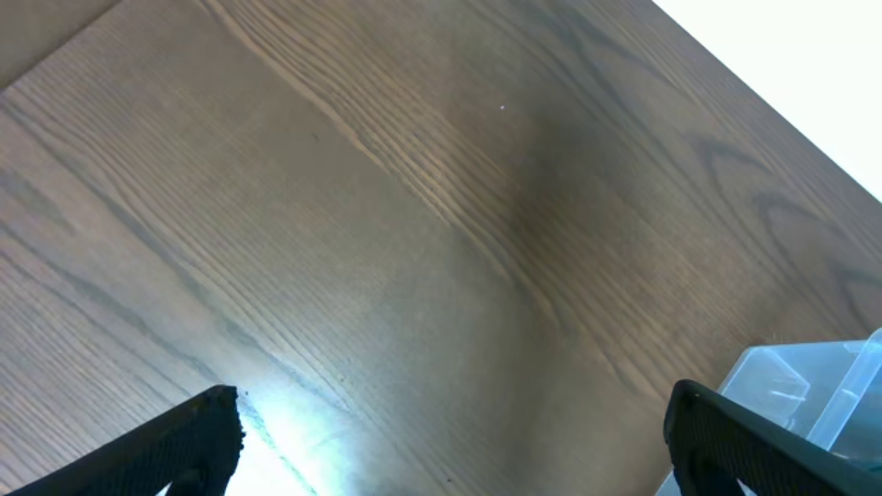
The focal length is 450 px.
**Question:** Tell me which way, left or right, the TCP should go for the container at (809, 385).
a: left
b: right
**Answer:** b

